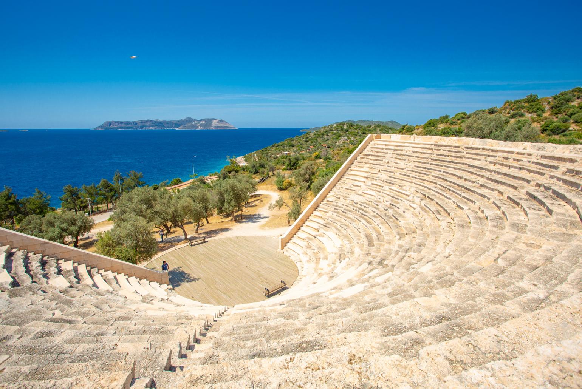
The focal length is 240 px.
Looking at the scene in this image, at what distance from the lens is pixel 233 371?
2.90 m

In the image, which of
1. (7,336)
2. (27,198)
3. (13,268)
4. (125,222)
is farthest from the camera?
(27,198)

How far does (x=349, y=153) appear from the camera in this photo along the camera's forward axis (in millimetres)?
34031

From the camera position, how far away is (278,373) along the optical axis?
2.82m

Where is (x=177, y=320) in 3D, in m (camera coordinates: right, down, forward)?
(-2.64, 2.92, 5.67)

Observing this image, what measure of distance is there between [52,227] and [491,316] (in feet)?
85.6

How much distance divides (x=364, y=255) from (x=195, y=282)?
7884 mm

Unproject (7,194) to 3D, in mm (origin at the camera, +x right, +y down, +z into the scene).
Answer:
(-35613, -24, 30797)

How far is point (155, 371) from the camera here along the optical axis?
3.01 m

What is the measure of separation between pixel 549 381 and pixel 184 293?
11369mm

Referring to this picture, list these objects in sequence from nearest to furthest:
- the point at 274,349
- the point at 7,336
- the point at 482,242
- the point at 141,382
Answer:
the point at 141,382
the point at 274,349
the point at 7,336
the point at 482,242

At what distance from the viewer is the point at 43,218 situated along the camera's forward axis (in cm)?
2066

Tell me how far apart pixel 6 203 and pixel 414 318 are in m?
45.3

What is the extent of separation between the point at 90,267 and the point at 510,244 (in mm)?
13540

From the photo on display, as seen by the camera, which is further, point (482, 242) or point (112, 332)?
point (482, 242)

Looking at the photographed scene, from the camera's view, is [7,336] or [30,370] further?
[7,336]

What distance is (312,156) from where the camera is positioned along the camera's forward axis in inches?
1891

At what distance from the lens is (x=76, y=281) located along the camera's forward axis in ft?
26.8

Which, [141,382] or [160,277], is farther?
[160,277]

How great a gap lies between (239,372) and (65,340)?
3379 millimetres

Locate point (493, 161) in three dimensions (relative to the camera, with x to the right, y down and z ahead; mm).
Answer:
(9579, -1583, 11594)

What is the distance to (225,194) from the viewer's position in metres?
21.0

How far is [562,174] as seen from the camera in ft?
27.3
